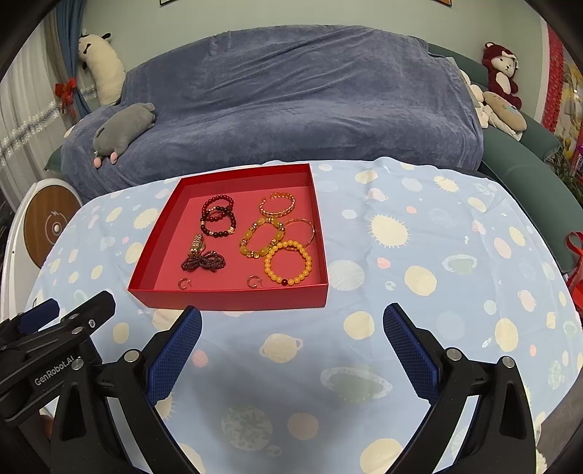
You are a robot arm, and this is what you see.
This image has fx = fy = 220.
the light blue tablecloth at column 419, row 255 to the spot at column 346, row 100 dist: 38 inches
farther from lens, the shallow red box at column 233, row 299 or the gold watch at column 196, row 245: the gold watch
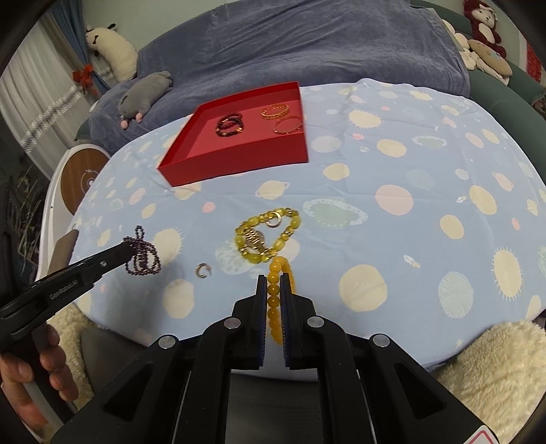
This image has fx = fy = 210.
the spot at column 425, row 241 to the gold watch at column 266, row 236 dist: 7 inches
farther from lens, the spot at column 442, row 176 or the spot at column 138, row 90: the spot at column 138, row 90
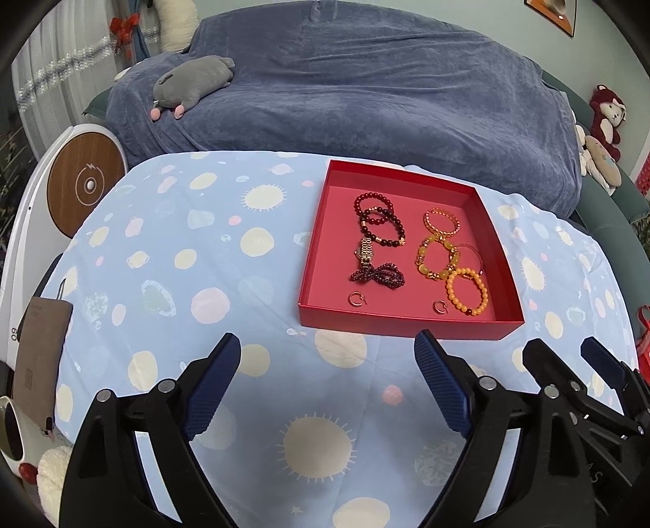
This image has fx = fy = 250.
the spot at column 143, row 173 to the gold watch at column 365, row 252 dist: 20 inches
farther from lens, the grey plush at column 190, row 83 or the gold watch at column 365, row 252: the grey plush
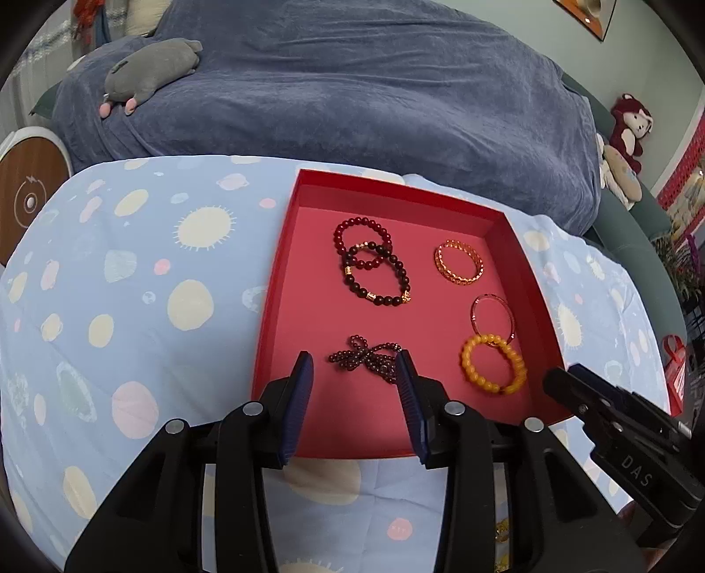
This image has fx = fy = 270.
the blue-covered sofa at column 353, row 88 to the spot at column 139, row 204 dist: 29 inches
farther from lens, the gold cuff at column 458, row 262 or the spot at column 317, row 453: the gold cuff at column 458, row 262
